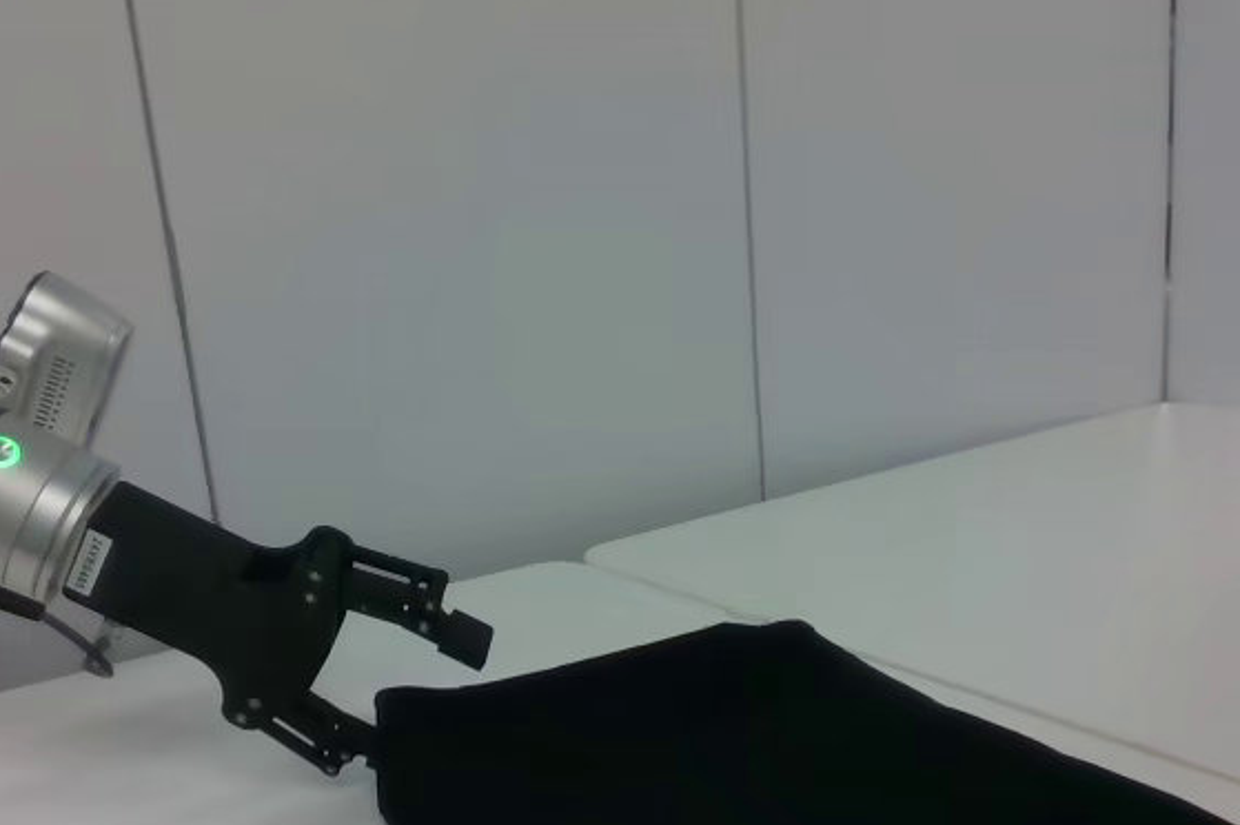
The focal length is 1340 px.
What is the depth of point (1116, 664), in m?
0.60
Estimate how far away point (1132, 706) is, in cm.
55.0
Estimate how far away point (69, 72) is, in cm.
73.2
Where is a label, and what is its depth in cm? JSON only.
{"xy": [94, 553], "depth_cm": 49.4}
